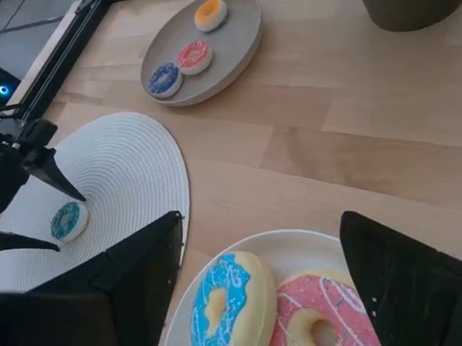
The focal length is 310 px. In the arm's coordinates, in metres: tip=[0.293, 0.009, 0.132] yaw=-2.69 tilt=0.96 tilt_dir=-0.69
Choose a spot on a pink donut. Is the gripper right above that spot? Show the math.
Pink donut: at (323, 312)
Where the gripper would land: (359, 280)
Gap right in the image ≈ -0.019 m
Gap up in the image ≈ -0.022 m
Image right, in the arm's axes = (cos(yaw), sin(yaw)) = (cos(-2.69), sin(-2.69)) = (-0.900, -0.436)
Image up, in the arm's axes = (-sin(yaw), cos(yaw)) = (0.436, -0.900)
Move = gap right × image right + gap up × image up = -0.019 × (-0.900, -0.436) + (-0.022) × (0.436, -0.900) = (0.008, 0.028) m
New position = tip + move = (0.293, 0.009) + (0.008, 0.028) = (0.301, 0.037) m
Distance to move = √(0.008² + 0.028²) = 0.029 m
Lined up (within 0.02 m)? 0.029 ≥ 0.02, so no
